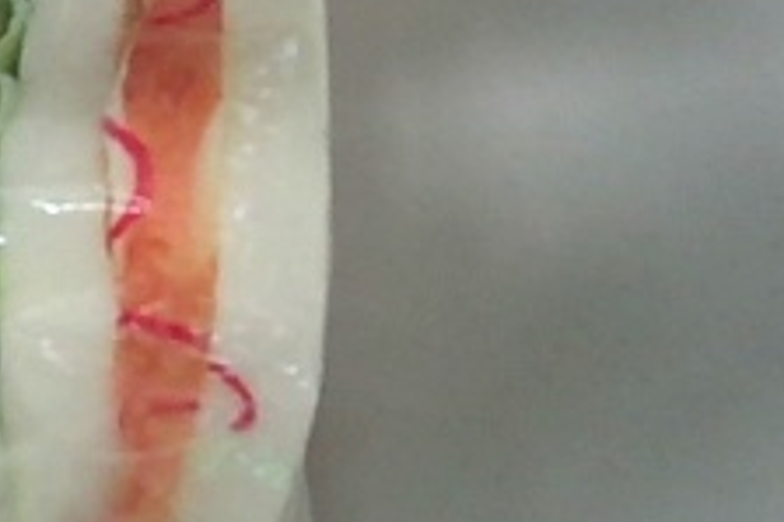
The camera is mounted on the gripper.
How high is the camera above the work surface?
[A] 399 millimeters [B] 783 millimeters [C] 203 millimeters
C
